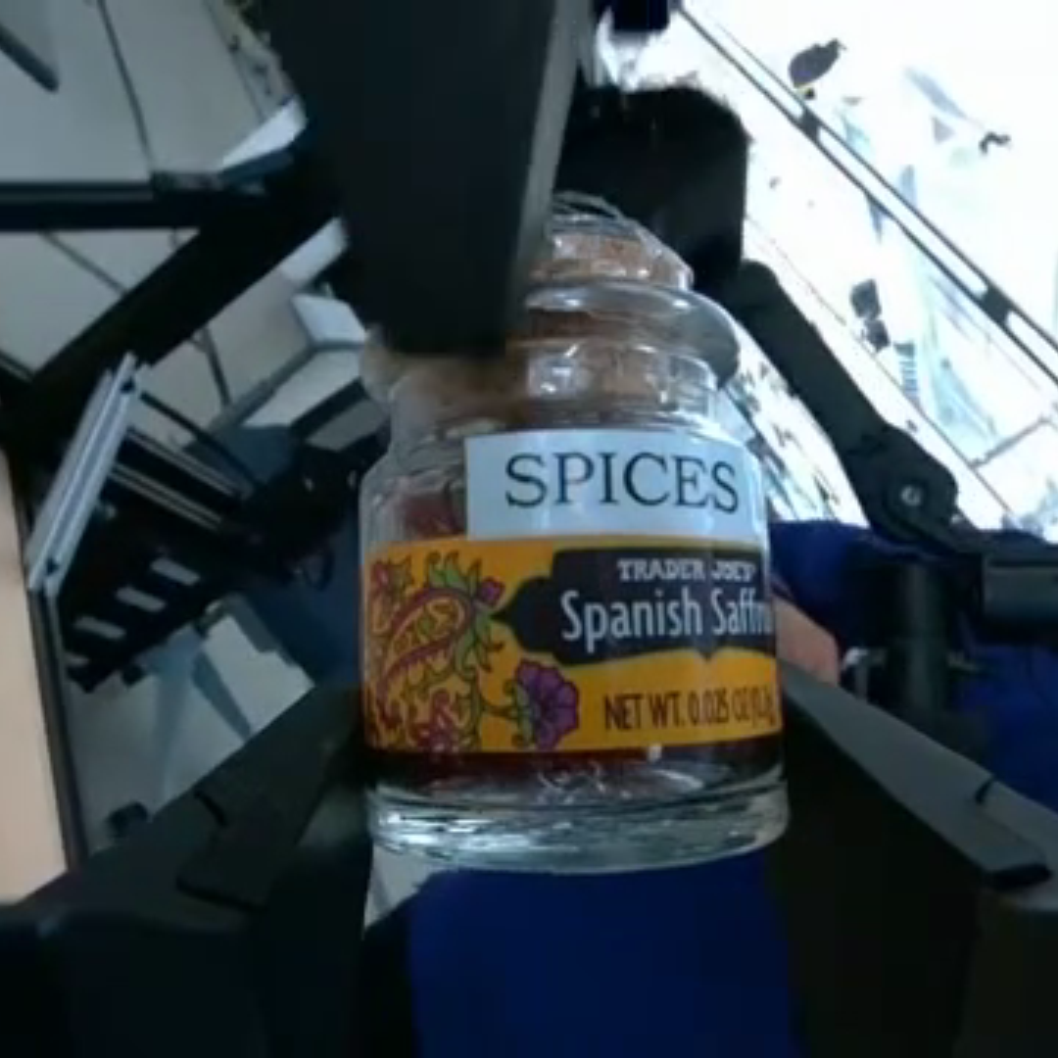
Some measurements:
Q: 0.025m wide hole, the small spice jar pass or not
Yes or no?
A: no
Q: longest dimension the small spice jar
In m, please.
A: At full length, the small spice jar measures close to 0.051m.
